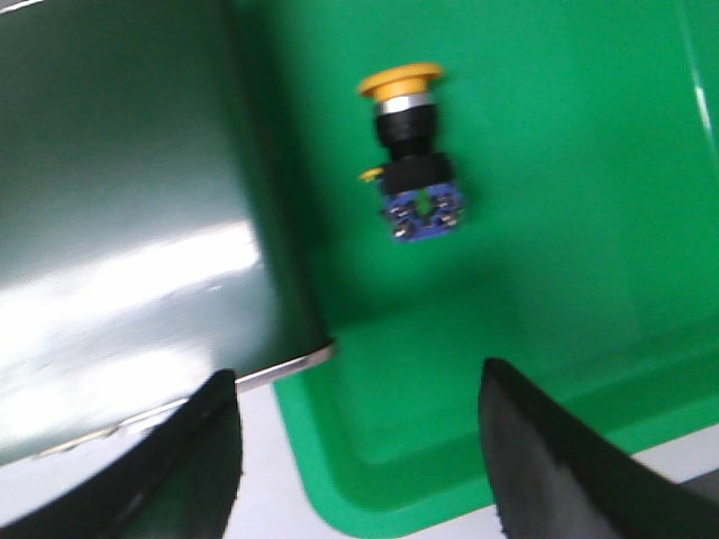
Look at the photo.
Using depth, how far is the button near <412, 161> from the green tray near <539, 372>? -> 12.6 cm
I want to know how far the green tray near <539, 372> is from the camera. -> 28.0 cm
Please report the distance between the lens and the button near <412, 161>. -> 24.6 cm
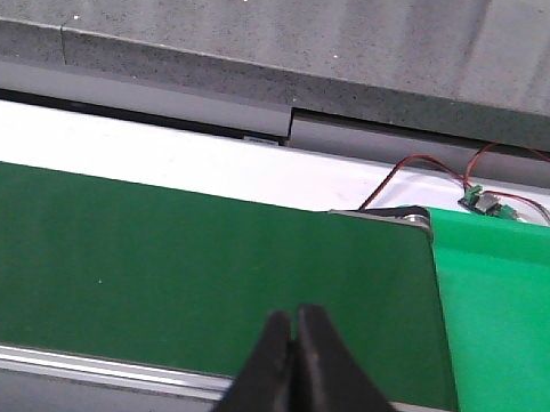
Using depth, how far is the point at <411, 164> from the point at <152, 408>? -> 37.7 cm
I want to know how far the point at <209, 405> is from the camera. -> 31.2 cm
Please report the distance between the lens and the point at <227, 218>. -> 39.4 cm
